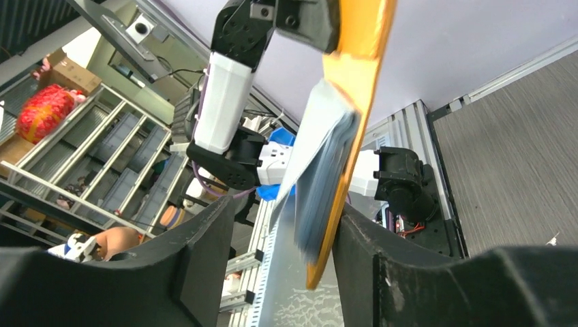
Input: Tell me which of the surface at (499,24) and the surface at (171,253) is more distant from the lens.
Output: surface at (499,24)
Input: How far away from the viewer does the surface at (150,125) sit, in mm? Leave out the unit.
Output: 4213
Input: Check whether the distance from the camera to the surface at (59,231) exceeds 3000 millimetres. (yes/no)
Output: Yes
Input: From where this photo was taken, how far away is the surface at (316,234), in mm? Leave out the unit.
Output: 118
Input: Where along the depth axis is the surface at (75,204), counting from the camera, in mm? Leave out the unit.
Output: 3197
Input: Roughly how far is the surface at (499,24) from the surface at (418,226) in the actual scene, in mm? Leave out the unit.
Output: 429
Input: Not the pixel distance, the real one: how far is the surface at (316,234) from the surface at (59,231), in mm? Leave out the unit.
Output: 4509
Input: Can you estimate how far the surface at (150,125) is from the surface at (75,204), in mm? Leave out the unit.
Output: 1485
